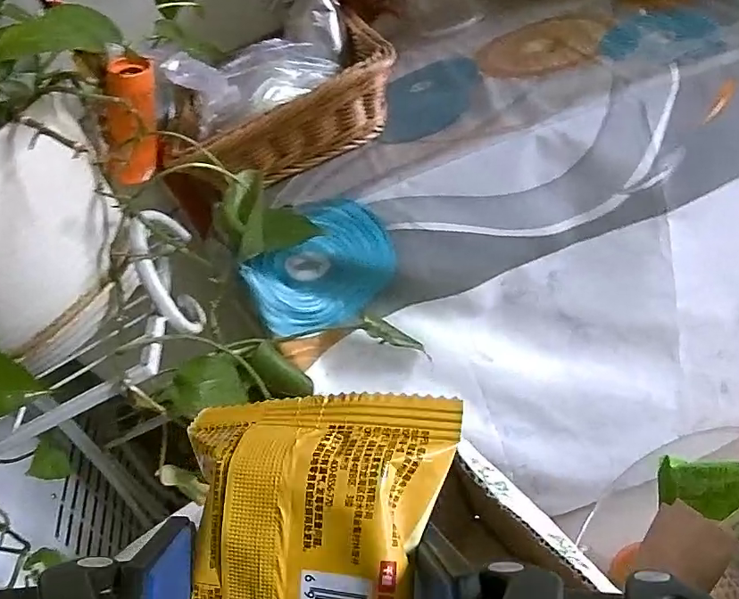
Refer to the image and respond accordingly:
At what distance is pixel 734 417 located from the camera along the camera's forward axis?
593mm

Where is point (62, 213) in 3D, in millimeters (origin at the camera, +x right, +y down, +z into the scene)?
(-188, -58, 380)

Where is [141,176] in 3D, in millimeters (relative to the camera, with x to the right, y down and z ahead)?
(-167, -95, 470)

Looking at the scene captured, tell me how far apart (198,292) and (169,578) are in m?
0.357

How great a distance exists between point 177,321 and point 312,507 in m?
0.305

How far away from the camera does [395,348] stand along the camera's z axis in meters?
0.501

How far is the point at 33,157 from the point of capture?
35.9cm

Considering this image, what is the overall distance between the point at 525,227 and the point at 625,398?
0.689 ft

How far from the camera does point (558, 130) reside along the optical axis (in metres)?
0.415

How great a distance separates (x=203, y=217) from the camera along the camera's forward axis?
1.624ft

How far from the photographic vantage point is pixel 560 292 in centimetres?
49.1

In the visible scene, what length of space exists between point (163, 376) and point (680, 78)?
1.309 feet

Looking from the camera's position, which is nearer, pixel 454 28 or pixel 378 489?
pixel 378 489

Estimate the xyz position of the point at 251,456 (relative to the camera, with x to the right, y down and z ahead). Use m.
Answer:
(-0.023, 0.030, 0.124)

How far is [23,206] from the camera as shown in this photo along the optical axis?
1.166 feet

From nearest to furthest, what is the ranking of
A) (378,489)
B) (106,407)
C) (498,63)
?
(378,489) → (498,63) → (106,407)

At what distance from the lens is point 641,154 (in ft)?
1.410

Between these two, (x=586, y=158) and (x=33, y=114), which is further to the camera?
(x=586, y=158)

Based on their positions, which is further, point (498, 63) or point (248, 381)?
point (498, 63)

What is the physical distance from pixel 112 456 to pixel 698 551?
1.937 ft

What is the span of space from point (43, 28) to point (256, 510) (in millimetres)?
314

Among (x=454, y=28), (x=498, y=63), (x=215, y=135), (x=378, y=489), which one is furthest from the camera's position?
(x=454, y=28)

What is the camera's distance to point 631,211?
456 mm
